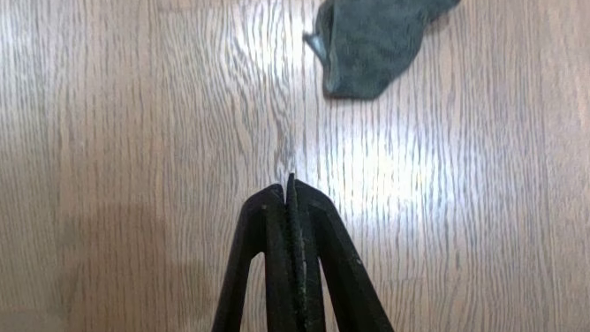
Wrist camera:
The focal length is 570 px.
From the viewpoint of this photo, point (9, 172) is 22.0 inches away.
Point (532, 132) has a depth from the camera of 23.6 inches.
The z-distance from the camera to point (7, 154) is 22.0 inches.
